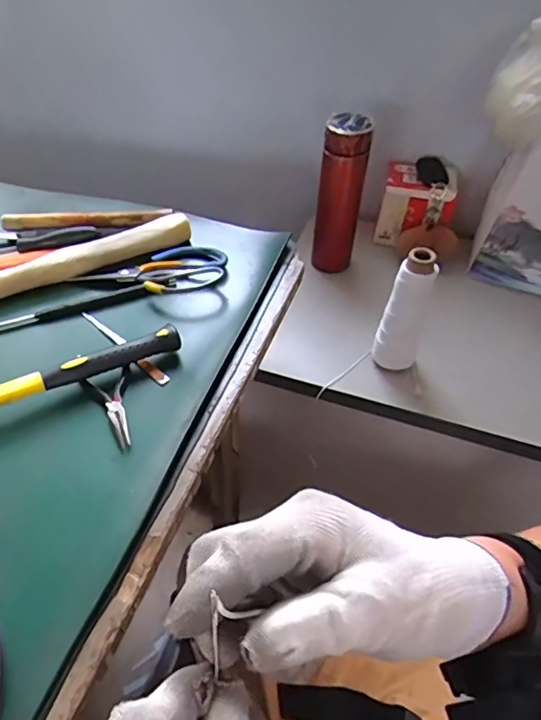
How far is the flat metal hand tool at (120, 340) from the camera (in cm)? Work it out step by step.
Opposite edges: (84, 313), (167, 383)
Physical size parallel to the image plane ~ 11.6 cm
Size in pixels = sqrt((167 - 84)**2 + (383 - 313)**2) = 109 px
Focal length ~ 540 px
Distance = focal length * physical size / size in pixels = 540 * 11.6 / 109 = 57.5 cm
